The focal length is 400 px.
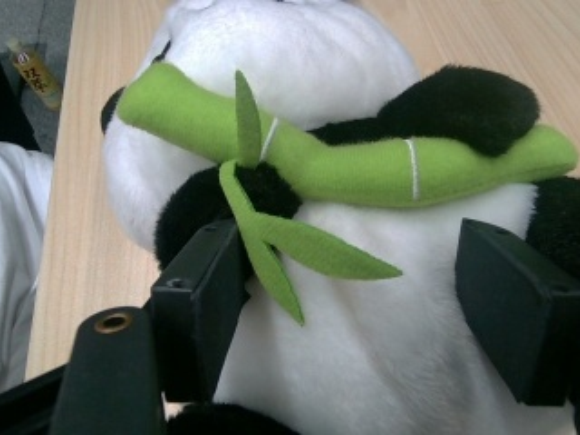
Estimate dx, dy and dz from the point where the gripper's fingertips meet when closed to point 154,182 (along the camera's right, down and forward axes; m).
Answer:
(-0.060, -0.018, 0.022)

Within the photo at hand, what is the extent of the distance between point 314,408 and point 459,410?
0.032 metres

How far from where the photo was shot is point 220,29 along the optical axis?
125 millimetres

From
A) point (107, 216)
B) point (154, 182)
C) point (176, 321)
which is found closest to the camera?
point (176, 321)

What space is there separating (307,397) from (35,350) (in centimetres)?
16.1

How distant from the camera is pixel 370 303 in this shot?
0.091 m

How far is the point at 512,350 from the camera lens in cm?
7.0

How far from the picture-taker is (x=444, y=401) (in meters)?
0.081

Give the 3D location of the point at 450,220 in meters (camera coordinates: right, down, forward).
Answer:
(0.040, 0.001, 0.096)

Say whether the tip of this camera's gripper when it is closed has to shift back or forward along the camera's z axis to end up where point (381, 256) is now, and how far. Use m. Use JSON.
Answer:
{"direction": "back", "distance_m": 0.019}

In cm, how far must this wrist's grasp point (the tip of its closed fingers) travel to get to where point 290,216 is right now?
1.6

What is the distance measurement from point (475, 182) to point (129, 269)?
0.571 feet

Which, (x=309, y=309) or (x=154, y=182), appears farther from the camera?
(x=154, y=182)

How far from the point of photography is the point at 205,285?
0.227 ft

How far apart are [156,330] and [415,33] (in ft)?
0.966

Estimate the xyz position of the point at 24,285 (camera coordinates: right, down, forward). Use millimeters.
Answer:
(-190, 49, 291)

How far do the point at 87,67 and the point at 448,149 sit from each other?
269mm

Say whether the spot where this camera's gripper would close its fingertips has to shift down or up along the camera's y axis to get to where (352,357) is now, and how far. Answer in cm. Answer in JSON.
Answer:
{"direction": "down", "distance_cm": 2.9}

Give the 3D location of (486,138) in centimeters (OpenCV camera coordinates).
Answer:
(5.4, -2.2, 10.5)

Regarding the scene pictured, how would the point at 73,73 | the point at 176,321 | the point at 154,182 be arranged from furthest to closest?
the point at 73,73 > the point at 154,182 > the point at 176,321

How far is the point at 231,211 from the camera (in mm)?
95

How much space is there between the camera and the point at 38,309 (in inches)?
7.82

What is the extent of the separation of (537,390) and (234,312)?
0.196 ft

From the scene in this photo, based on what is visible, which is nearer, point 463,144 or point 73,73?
point 463,144

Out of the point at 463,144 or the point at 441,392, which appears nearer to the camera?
the point at 441,392

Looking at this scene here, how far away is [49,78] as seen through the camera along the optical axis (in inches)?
43.97

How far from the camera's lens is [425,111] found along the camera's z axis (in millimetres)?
108
